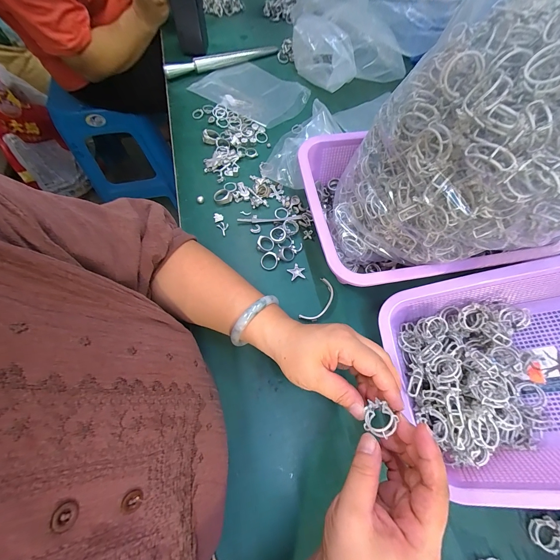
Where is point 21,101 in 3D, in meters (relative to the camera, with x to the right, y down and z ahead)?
(-0.984, -0.678, 1.012)

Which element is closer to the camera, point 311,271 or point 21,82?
point 311,271

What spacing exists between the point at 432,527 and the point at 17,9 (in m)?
0.956

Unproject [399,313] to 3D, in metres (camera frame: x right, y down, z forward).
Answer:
(0.143, 0.040, 0.317)

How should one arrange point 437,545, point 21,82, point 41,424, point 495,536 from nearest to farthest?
point 41,424 < point 437,545 < point 495,536 < point 21,82

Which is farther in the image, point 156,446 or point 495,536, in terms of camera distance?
point 495,536

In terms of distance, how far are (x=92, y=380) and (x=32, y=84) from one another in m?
1.514

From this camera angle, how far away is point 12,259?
15.2cm

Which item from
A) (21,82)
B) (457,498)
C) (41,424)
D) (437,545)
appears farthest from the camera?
(21,82)

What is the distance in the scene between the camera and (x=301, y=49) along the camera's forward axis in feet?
1.696

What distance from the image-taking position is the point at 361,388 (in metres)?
0.264

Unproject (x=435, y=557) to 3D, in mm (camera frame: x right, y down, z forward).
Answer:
(98, 174, 167)

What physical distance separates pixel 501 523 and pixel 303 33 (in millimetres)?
754

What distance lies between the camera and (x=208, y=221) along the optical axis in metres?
0.397

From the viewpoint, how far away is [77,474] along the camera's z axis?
155mm

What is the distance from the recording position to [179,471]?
20.4 centimetres

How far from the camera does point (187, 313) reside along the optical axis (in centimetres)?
30.0

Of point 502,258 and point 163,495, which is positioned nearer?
point 163,495

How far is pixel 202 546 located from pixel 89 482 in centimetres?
16.0

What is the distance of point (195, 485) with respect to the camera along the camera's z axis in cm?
23.7

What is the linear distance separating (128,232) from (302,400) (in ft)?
0.855

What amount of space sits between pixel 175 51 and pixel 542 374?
31.11 inches

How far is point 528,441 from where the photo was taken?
0.856 feet
